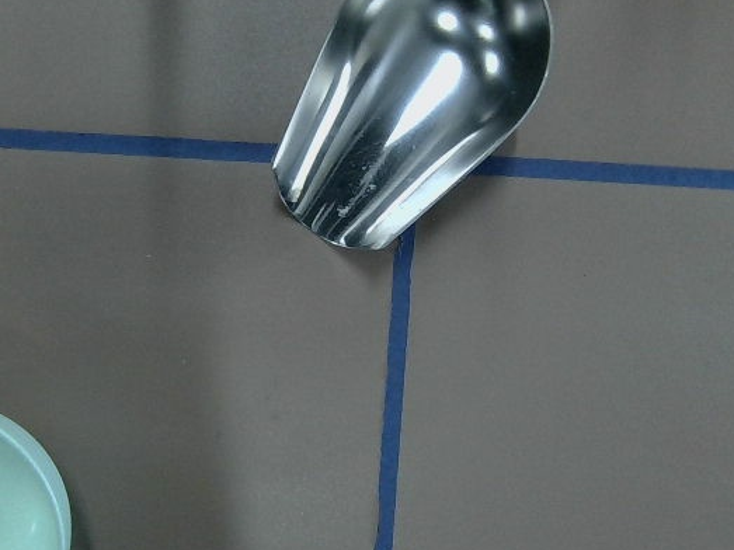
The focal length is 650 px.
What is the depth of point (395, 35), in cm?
30.4
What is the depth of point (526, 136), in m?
0.332
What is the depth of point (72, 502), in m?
0.355
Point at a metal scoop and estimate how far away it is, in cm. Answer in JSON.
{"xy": [430, 72], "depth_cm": 30.7}
